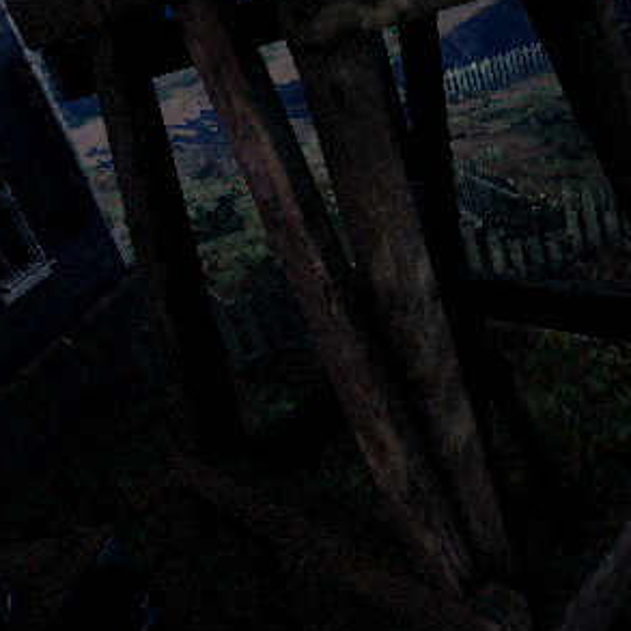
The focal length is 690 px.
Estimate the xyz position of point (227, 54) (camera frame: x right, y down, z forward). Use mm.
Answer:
(-151, -478, 1300)

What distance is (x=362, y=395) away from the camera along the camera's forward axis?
1389mm

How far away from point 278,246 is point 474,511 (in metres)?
0.69

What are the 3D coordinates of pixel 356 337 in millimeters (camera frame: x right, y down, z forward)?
(89, 42, 1359)

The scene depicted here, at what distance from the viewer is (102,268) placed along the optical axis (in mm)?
9682

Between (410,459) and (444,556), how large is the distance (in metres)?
0.22

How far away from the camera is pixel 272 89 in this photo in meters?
1.33

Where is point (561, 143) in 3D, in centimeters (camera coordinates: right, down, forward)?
(501, -350, 1321)

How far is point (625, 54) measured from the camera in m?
1.71

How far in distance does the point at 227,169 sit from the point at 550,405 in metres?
16.1

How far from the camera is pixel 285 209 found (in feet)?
4.41

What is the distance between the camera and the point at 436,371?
1361 mm

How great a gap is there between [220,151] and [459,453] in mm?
22030

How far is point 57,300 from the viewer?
8757 mm

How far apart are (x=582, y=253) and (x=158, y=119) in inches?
279

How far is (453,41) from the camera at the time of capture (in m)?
24.1

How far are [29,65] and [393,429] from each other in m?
8.24

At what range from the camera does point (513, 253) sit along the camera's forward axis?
804 cm
